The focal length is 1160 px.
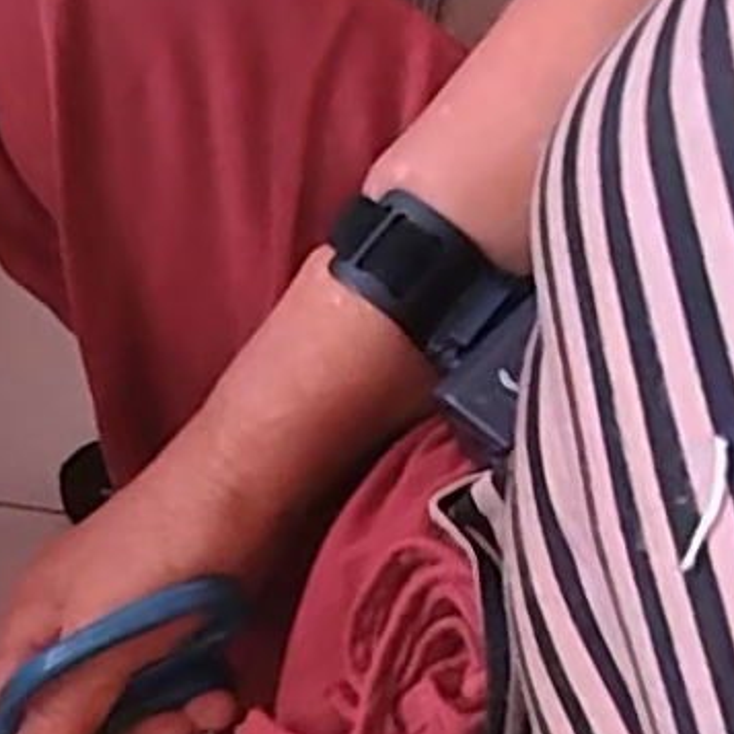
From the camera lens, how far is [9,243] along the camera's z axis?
0.448 m

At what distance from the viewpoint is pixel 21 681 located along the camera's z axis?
345mm

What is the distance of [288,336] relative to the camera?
0.368 metres

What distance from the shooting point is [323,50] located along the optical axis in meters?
0.404

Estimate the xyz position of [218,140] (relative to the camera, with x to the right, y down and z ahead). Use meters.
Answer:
(-0.052, -0.080, 0.398)

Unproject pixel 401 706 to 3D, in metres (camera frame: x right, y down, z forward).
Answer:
(0.008, 0.086, 0.320)

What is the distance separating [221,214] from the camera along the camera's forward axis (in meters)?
0.404

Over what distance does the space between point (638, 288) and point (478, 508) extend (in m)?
0.129

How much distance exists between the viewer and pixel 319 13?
15.97 inches

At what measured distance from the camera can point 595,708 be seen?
0.818 feet

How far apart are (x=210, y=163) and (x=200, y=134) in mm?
11

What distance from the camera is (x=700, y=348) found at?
20.7 centimetres

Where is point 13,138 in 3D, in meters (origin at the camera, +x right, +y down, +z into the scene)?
(-0.131, -0.084, 0.412)

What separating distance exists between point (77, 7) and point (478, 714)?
0.840ft

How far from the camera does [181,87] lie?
1.288ft
